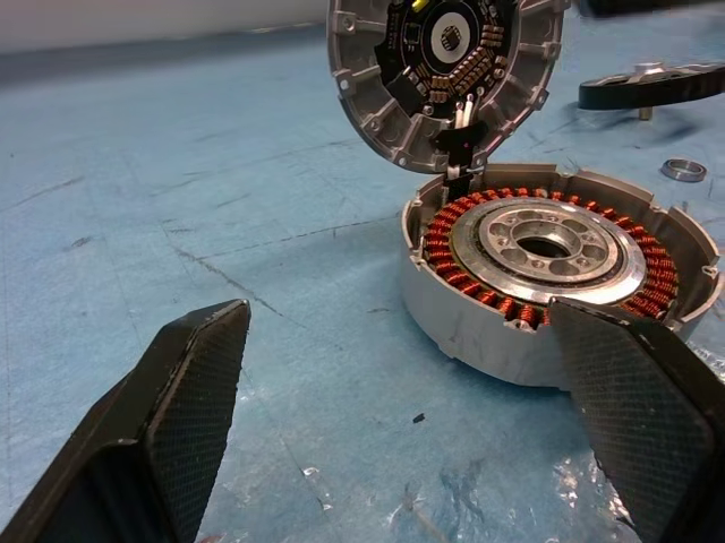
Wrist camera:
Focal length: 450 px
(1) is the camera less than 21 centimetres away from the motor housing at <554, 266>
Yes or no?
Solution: yes
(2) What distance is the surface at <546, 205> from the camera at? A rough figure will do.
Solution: 16 centimetres
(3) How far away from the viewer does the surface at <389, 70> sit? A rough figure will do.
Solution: 15 centimetres
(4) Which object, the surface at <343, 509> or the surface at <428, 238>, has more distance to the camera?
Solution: the surface at <428, 238>
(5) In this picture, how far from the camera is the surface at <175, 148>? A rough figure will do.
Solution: 27 centimetres
